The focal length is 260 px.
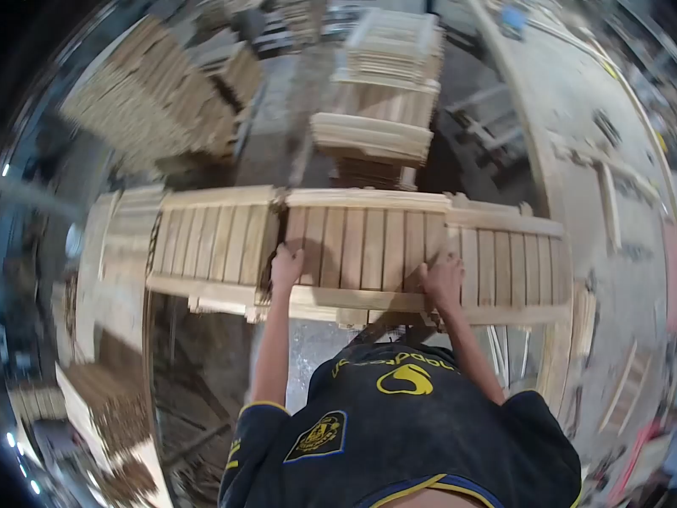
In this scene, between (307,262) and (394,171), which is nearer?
(307,262)

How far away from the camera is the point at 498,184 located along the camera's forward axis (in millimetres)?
1397

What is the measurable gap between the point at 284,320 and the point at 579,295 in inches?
38.32

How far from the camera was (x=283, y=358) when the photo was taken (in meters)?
0.460

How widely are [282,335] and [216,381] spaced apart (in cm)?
127.3

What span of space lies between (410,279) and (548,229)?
475mm

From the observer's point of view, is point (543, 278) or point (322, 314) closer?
point (543, 278)

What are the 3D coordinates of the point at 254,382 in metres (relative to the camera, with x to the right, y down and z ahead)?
(-0.155, 0.229, 0.411)

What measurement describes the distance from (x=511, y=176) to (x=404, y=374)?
165.2 centimetres

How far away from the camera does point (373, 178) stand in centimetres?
111.6

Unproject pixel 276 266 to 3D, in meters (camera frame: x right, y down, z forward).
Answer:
(-0.144, 0.029, 0.593)

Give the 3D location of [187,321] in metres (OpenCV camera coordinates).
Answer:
(-1.085, 0.461, 1.577)

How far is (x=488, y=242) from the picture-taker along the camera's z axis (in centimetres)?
60.8

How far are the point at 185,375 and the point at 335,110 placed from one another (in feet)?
5.712

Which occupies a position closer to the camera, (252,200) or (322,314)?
(252,200)

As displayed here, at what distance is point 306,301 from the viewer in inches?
24.47

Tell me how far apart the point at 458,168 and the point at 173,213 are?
1638 mm

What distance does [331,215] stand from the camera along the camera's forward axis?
66.5cm

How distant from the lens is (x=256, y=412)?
0.310 meters

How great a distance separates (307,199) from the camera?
2.236ft

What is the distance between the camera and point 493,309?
0.571 m
